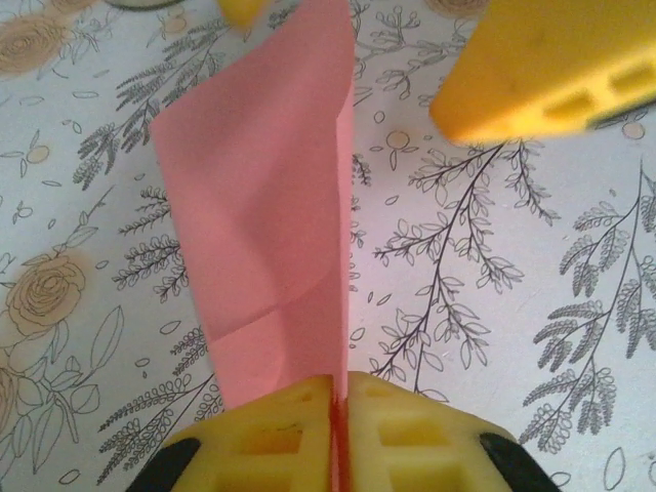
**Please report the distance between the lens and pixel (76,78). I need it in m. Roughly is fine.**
0.18 meters

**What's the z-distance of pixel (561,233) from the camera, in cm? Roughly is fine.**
14 centimeters

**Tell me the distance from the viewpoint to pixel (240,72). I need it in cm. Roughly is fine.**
17 centimeters

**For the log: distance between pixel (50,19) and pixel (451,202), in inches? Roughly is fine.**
9 inches

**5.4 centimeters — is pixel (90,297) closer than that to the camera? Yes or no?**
no

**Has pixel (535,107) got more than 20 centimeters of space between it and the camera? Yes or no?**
no

